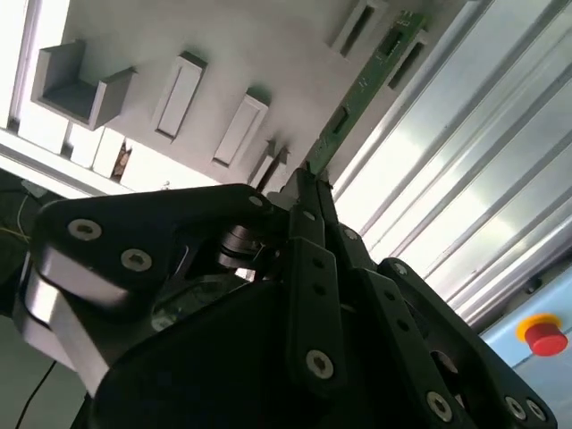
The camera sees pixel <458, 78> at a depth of 9.3 inches.
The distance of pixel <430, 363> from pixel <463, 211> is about 9.7 inches.
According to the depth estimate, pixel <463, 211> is 11.5 inches from the camera.
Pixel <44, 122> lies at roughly 10.3 inches from the camera.
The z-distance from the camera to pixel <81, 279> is 2.7 inches.
